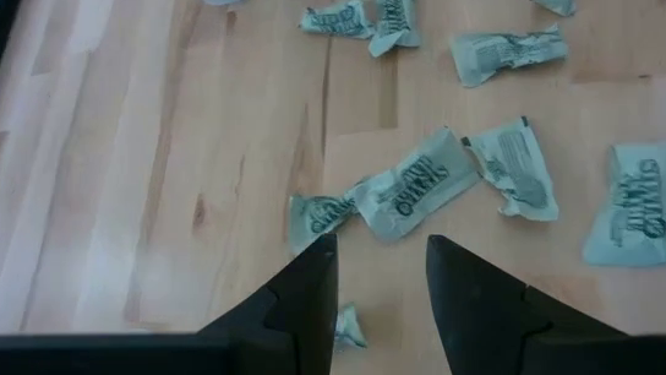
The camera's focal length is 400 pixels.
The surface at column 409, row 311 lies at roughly 18.8 cm from the camera.
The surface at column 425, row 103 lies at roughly 21.5 cm from the camera.
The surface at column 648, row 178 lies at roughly 15.7 cm from the camera.
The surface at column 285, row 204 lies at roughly 23.1 cm from the camera.
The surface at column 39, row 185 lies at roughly 31.9 cm from the camera.
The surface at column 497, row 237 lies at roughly 18.2 cm from the camera.
